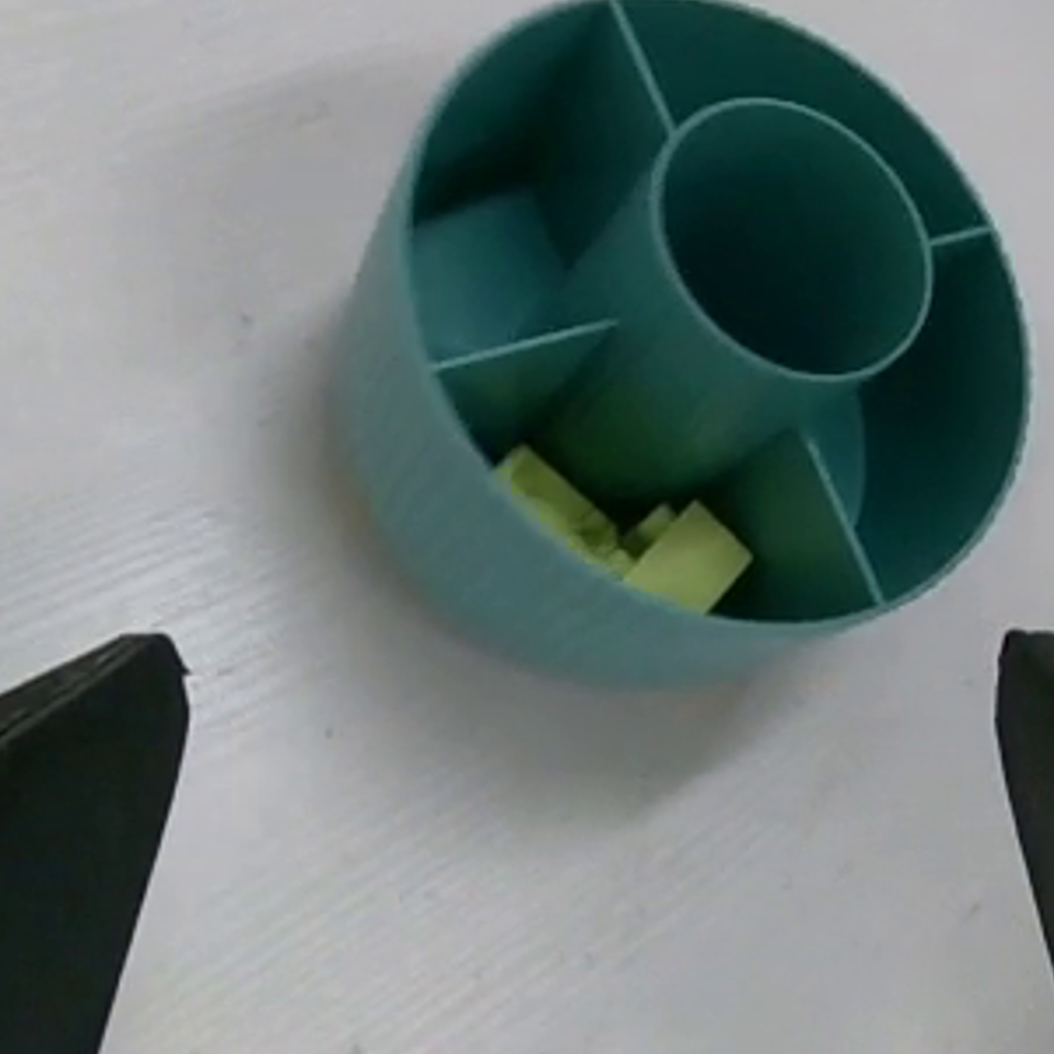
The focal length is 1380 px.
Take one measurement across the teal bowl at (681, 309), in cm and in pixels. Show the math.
True span ≈ 15.9 cm
Edge pixels: (352, 461), (977, 203)
Apparent span = sqrt((977 - 352)^2 + (461 - 203)^2) = 676 px
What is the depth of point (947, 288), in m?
0.334
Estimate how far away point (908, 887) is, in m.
0.369
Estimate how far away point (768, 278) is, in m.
0.323
